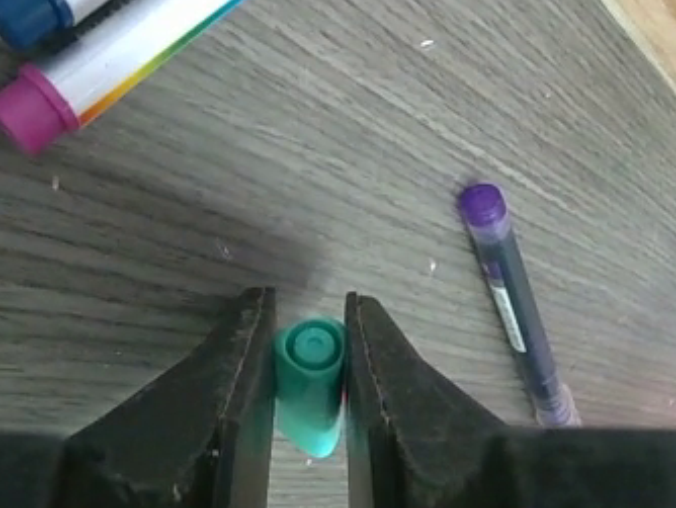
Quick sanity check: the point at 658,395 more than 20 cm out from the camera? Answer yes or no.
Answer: yes
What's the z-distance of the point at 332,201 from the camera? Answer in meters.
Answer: The depth is 0.154 m.
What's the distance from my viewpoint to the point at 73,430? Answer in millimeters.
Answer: That's 134 mm.
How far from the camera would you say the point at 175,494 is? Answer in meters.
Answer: Somewhere near 0.043 m.
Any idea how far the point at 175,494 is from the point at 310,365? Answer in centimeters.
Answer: Just about 8.9 cm.
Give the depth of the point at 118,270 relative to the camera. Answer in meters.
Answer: Roughly 0.127 m.
